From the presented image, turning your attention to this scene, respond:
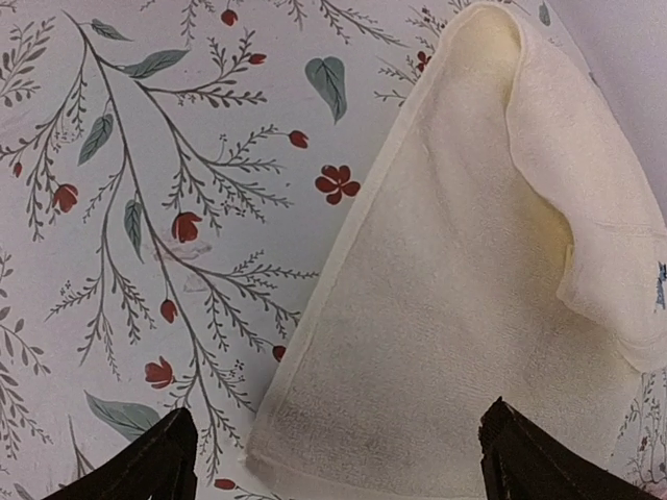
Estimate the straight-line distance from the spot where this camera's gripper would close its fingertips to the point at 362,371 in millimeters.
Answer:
40

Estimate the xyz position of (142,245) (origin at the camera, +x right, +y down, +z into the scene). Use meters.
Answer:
(-0.071, -0.001, 0.117)

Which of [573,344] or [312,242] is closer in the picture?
[312,242]

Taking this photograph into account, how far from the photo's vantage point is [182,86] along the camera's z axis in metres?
0.125

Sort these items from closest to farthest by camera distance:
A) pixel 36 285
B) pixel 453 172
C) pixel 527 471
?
pixel 527 471 → pixel 36 285 → pixel 453 172

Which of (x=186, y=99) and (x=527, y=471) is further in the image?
(x=186, y=99)

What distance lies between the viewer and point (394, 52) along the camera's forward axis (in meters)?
0.151

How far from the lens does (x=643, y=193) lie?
0.555 feet

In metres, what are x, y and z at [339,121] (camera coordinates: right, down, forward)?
(0.002, -0.052, 0.141)

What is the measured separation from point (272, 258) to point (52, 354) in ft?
0.322

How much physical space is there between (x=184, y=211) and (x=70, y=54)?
0.322 ft

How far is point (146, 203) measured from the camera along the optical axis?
0.390 ft

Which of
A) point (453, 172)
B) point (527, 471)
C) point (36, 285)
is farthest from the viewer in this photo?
point (453, 172)

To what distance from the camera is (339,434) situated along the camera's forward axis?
0.420ft

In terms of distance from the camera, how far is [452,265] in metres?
0.145

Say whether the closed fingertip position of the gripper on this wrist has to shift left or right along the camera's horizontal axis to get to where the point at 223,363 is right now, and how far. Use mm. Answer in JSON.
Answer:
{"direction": "left", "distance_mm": 42}

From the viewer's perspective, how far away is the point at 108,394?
109 mm

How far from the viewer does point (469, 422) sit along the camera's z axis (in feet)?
0.472

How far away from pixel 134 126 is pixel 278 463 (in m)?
0.143

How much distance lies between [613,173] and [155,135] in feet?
0.791

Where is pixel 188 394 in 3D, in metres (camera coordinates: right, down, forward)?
(-0.055, 0.055, 0.117)

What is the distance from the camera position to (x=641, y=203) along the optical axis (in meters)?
0.168

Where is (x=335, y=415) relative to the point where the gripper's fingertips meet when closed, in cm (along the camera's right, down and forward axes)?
(-0.1, 1.3, 3.5)

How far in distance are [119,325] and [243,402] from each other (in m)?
0.055

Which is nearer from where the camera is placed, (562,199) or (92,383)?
(92,383)

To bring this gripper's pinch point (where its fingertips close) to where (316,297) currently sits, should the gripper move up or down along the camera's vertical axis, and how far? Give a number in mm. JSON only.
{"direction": "up", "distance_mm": 34}

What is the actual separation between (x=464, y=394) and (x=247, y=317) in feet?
0.331
